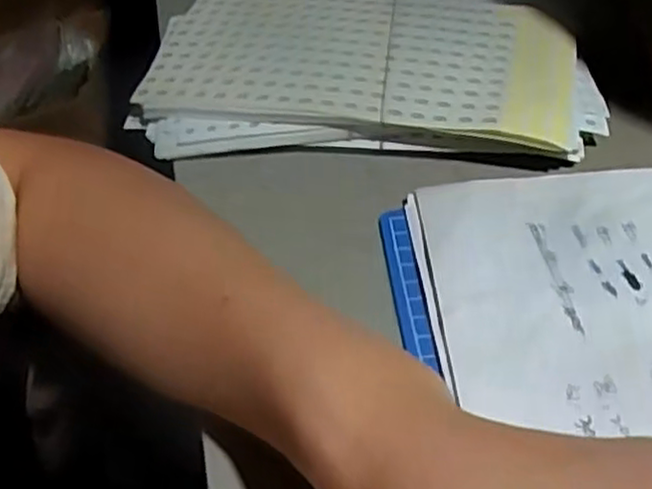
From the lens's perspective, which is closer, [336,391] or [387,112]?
[336,391]

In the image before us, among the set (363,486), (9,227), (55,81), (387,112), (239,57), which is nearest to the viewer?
(363,486)

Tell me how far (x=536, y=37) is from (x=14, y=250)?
0.961 ft

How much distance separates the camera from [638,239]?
1.049 feet

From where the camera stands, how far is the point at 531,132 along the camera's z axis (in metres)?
0.339

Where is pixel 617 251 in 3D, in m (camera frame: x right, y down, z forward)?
(0.131, 0.003, 0.316)

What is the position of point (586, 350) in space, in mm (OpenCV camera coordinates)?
(104, 42, 284)

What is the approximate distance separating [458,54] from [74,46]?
678mm

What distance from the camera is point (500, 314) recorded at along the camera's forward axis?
29.6cm

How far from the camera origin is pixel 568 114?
355 mm

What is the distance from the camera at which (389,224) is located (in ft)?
1.105

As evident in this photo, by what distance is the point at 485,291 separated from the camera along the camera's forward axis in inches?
11.86

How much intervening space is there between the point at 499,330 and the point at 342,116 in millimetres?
139

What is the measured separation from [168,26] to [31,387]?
0.738m

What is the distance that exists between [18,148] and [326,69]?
0.537 ft

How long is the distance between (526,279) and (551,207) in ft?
0.149

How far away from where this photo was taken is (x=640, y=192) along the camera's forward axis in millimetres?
335

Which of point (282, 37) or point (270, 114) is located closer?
point (270, 114)

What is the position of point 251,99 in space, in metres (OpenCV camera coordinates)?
(-0.040, -0.078, 0.372)

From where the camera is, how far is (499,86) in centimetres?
37.7

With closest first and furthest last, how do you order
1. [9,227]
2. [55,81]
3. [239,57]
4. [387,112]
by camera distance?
[9,227] < [387,112] < [239,57] < [55,81]

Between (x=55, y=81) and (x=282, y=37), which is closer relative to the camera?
(x=282, y=37)

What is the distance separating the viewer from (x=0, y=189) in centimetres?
28.8
